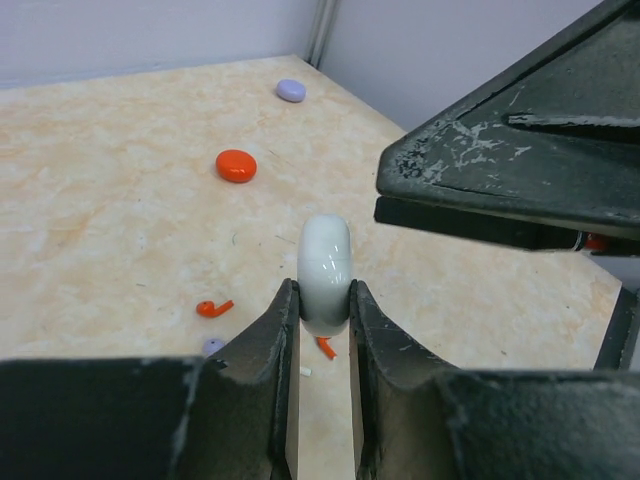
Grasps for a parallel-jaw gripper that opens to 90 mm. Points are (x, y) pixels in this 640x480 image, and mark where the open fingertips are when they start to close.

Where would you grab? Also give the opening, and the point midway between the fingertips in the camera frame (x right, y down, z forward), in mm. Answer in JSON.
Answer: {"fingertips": [[207, 165], [263, 175]], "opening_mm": 68, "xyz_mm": [-109, -86, 478]}

